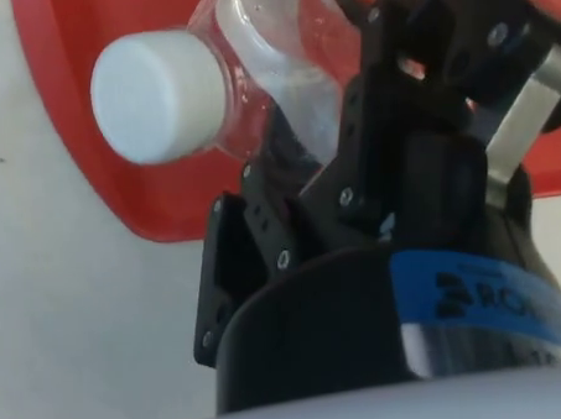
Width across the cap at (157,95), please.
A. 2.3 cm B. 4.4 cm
B
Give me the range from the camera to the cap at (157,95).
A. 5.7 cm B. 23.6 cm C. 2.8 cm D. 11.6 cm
B
